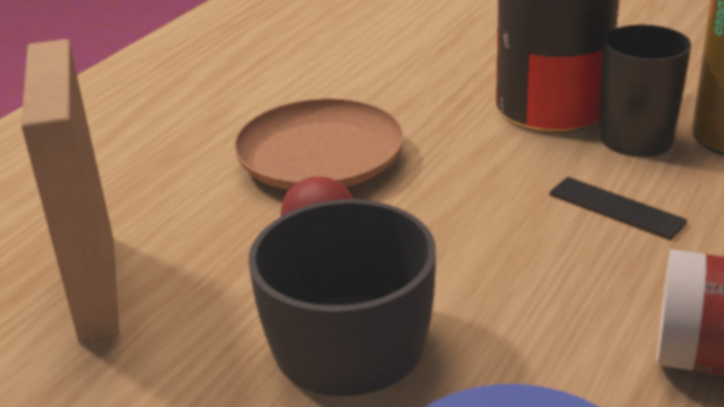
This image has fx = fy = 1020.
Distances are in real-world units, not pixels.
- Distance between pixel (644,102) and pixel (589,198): 2.7 inches
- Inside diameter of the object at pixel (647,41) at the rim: 1.9 inches
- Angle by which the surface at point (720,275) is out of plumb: 79°
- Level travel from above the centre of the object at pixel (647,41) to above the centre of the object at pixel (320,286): 9.8 inches
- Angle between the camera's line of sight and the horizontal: 33°
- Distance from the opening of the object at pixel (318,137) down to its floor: 0.5 inches
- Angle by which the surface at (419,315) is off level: 86°
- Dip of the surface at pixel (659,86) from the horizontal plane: 88°
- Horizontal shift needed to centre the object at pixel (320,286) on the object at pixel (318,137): 6.7 inches
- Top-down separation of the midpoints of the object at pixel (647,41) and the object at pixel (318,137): 7.7 inches
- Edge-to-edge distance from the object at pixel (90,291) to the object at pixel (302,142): 3.2 inches
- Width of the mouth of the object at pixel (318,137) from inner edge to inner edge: 3.9 inches
